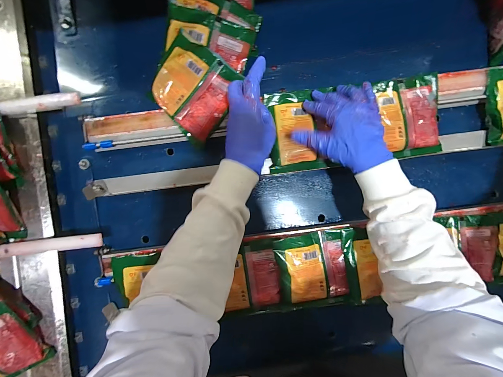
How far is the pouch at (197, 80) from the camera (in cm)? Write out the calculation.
Opposite edges: (218, 55), (175, 122)
True size ≈ 13.0 cm
Size in the image = sqrt((218 - 175)^2 + (122 - 55)^2) = 80 px
Focal length ≈ 240 px
Distance from the camera = focal length * true size / size in the image = 240 * 13.0 / 80 = 39.0 cm
